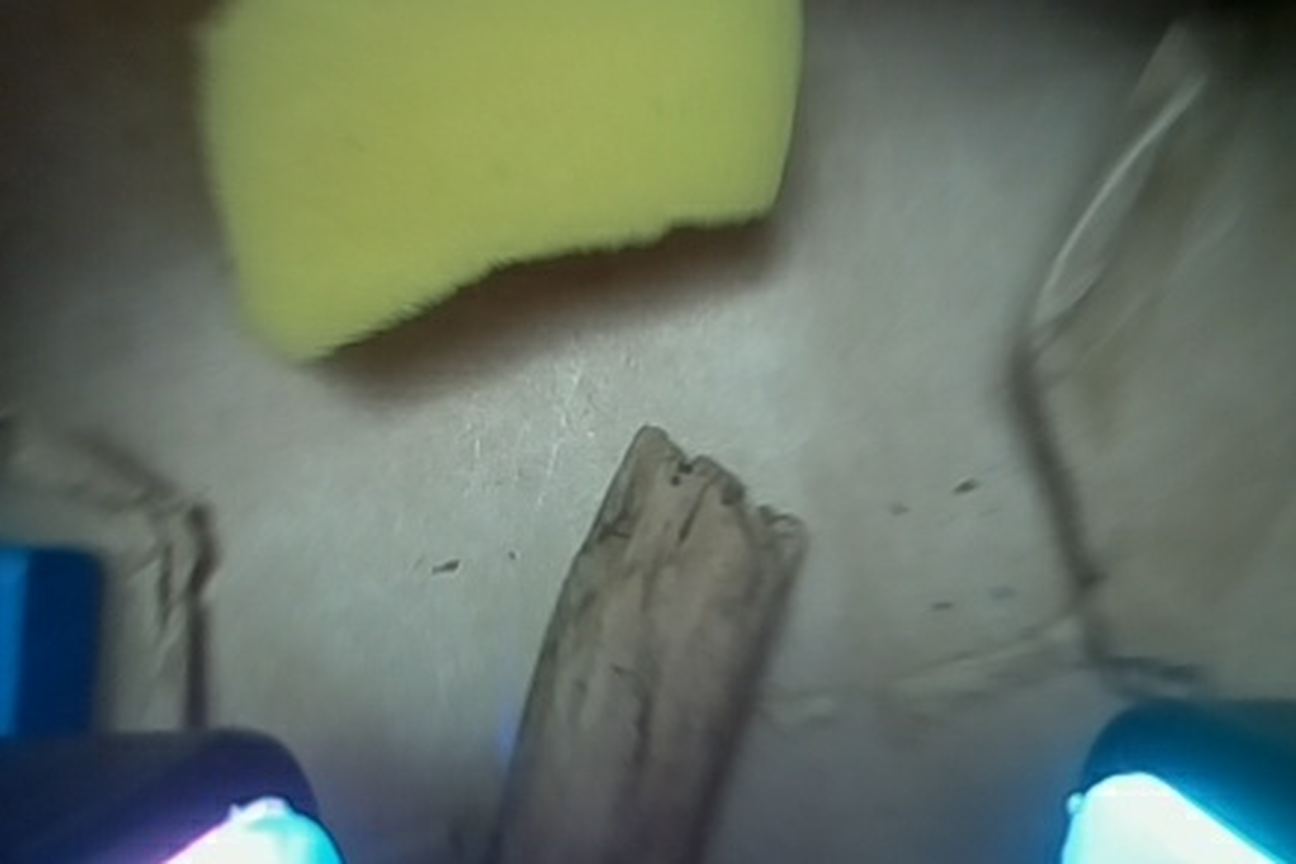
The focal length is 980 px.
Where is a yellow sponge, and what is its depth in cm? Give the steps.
Location: (448, 99)
Endpoints: (201, 95), (777, 186)
Apparent size = √((777 − 201)² + (186 − 95)²) = 583 px
Real size ≈ 5.3 cm
Distance from the camera = focal length × real size ÷ apparent size = 980 × 5.3 ÷ 583 = 8.9 cm
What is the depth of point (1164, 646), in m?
0.111
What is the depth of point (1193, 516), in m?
0.112
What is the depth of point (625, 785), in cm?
10.1
